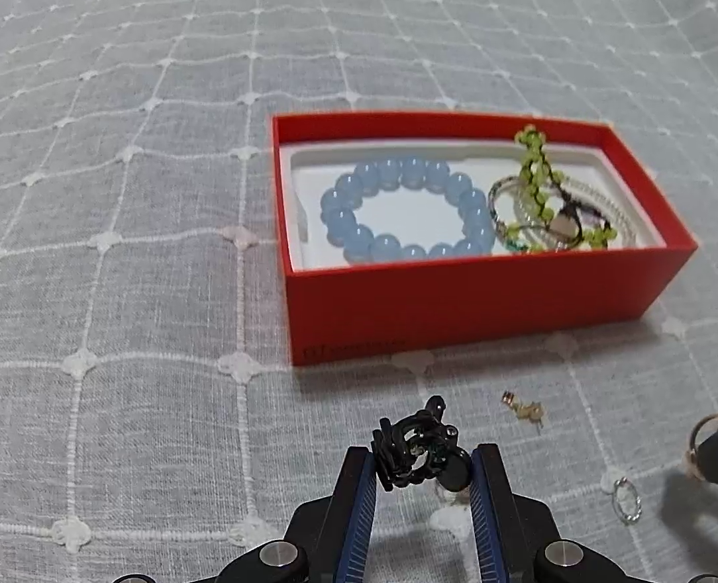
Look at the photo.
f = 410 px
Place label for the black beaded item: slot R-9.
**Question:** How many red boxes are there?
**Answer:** There is one red box.

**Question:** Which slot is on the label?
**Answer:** Slot R-9

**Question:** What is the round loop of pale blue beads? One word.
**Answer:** Bracelet

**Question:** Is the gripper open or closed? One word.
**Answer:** Closed

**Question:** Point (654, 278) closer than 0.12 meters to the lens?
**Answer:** no

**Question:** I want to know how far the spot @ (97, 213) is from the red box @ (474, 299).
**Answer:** 0.205 meters

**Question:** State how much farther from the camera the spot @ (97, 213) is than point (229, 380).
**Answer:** 0.053 meters

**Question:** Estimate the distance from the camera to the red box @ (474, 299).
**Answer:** 0.182 meters

